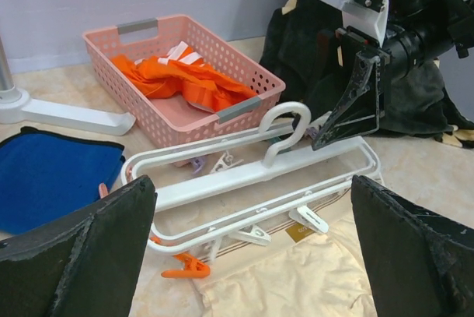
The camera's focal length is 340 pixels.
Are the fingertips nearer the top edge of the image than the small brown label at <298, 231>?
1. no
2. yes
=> 2
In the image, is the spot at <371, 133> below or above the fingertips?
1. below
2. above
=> 2
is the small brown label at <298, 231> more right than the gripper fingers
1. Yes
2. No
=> 1
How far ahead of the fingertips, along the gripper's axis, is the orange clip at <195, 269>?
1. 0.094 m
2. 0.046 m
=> 2
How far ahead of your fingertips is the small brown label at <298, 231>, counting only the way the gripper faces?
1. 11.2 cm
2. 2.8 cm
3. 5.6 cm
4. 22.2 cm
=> 1
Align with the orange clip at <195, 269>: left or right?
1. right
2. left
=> 2
